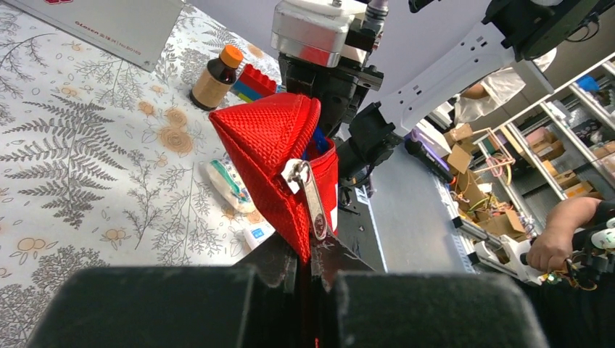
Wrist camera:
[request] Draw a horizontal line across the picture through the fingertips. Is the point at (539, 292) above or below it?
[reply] below
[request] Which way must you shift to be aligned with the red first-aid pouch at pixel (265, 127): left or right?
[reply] left
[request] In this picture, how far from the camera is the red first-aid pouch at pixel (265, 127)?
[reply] ~3.5 in
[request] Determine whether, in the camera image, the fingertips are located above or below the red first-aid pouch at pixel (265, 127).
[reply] below
